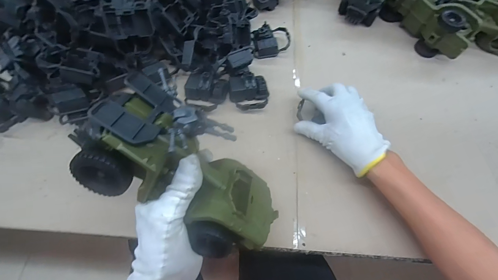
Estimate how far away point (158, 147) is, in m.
0.190
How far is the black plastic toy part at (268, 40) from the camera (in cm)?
49.0
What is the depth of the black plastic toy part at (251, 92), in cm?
42.6
